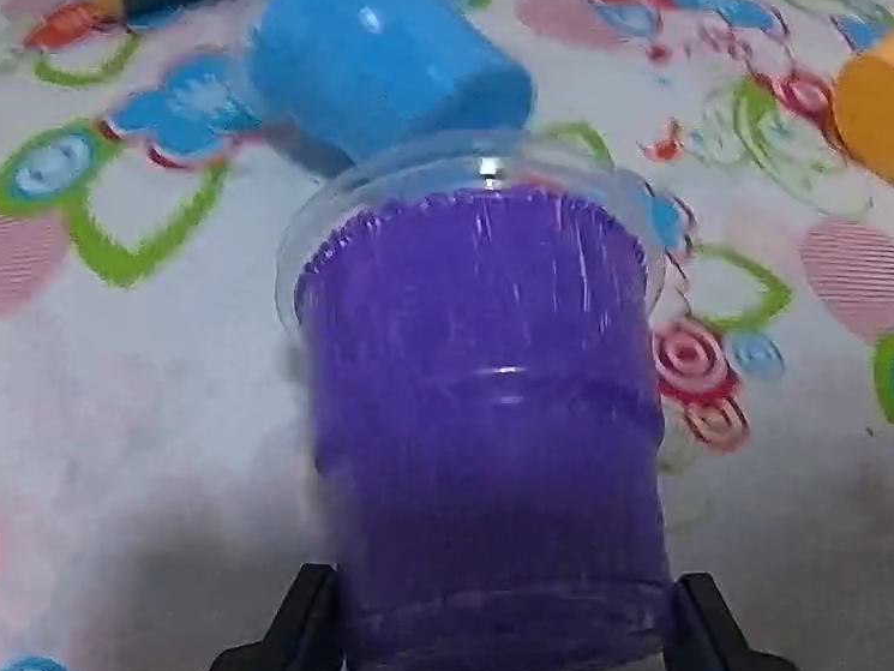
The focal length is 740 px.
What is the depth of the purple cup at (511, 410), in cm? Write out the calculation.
Actual span ≈ 5.6 cm
Edges: (312, 415), (659, 407)
Span in pixels = sqrt((659 - 312)^2 + (415 - 407)^2) = 347 px
Distance = focal length * actual span / span in pixels = 740 * 5.6 / 347 = 11.9 cm
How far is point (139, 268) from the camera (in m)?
0.199
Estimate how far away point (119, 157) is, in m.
0.233
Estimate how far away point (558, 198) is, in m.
0.117
